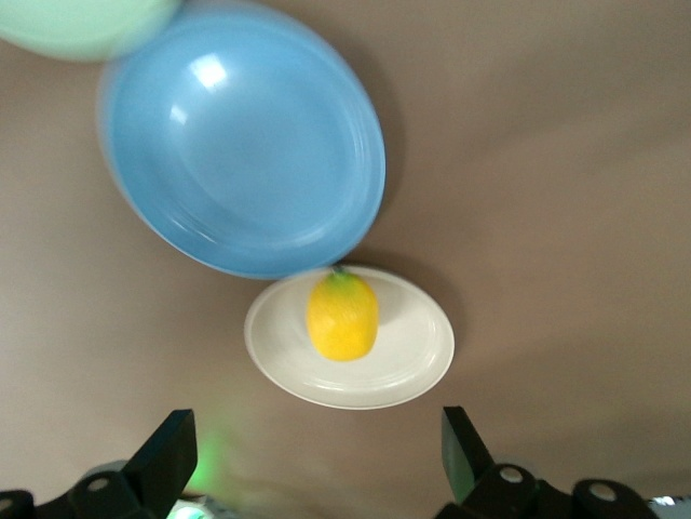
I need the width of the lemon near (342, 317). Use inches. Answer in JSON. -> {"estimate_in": 2.2}
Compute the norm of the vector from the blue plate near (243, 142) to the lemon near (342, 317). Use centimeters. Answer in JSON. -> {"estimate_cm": 14.8}
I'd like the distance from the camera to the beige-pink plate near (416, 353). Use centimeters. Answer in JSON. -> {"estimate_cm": 40.3}
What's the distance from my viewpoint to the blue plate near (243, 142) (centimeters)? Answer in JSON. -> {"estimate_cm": 29.6}
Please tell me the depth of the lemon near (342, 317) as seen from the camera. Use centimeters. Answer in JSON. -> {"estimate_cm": 32.2}
